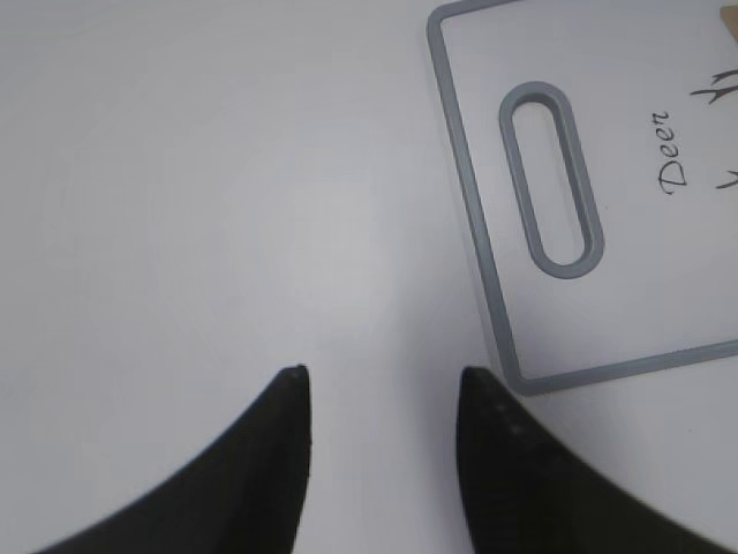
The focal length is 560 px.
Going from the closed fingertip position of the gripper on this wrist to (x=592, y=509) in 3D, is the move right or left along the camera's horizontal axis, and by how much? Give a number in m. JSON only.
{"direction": "right", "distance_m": 0.025}

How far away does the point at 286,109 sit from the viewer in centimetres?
33.8

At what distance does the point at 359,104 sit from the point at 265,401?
26.2 cm

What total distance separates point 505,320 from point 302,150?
15.3 cm

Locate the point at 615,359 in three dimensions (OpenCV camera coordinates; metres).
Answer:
(0.131, 0.054, 0.308)

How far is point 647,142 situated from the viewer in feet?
1.031

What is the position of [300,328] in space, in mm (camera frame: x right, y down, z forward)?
(-42, 40, 329)

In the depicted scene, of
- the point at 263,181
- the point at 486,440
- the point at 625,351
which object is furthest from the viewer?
the point at 263,181

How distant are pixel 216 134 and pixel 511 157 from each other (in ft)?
0.572

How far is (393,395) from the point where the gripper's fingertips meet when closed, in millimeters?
207

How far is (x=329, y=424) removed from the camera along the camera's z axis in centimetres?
32.3

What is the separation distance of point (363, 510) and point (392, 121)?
0.729 ft

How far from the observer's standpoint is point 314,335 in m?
0.328

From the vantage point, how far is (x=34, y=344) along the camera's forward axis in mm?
342

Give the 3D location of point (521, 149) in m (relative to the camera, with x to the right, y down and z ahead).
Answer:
(0.085, -0.063, 0.324)

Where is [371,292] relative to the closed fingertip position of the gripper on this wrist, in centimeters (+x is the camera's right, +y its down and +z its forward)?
(-0.2, -1.3, 20.7)

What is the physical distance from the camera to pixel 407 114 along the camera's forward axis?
13.07 inches

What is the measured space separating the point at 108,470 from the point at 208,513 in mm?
310

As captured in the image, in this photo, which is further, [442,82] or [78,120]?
[78,120]

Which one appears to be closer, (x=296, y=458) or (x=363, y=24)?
(x=296, y=458)

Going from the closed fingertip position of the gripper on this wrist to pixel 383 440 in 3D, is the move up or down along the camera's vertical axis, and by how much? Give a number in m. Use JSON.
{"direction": "down", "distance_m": 0.070}

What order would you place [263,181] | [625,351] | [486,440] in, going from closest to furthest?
[486,440] < [625,351] < [263,181]

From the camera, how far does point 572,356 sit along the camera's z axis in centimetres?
31.0

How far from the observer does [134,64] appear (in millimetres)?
348

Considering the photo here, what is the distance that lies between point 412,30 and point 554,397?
0.226 meters

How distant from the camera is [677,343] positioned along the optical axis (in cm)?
30.6

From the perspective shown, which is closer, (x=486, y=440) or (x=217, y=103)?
(x=486, y=440)
